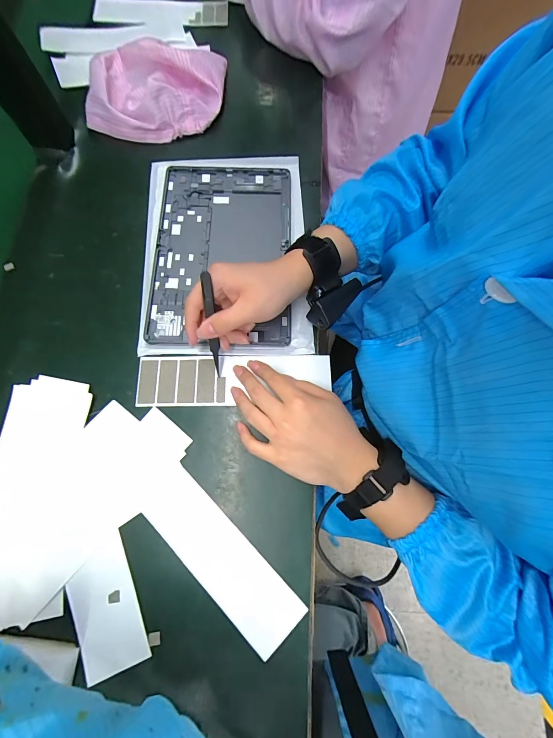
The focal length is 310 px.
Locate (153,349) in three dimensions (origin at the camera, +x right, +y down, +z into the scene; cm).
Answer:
(-14.0, -2.3, 35.8)

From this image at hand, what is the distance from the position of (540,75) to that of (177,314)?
34.9 cm

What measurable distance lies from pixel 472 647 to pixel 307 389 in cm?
26.7

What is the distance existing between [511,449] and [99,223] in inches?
19.37

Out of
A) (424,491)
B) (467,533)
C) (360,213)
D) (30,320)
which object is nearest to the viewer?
(467,533)

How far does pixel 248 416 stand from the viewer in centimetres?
31.7

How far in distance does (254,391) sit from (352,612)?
2.310ft

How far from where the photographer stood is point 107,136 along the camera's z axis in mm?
444

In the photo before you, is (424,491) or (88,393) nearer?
(424,491)

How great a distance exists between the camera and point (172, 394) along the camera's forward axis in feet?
1.16

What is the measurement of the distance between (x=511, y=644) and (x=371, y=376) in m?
0.25

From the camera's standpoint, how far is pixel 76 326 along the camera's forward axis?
1.231ft

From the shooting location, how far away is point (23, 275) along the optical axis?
393mm

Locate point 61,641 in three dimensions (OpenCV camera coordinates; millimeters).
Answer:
(-197, 249, 288)

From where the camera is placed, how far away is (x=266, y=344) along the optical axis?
36.6 cm

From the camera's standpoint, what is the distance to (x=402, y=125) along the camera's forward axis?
1.980ft

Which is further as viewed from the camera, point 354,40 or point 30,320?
point 354,40

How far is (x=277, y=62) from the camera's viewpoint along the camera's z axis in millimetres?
540

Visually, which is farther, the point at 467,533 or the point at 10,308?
the point at 10,308

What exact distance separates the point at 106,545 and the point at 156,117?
1.765 ft

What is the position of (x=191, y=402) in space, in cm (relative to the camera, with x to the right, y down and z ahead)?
(-9.4, 3.7, 35.0)

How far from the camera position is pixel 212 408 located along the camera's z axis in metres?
0.35

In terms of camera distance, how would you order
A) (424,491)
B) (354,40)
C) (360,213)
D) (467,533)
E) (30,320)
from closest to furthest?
(467,533) → (424,491) → (360,213) → (30,320) → (354,40)
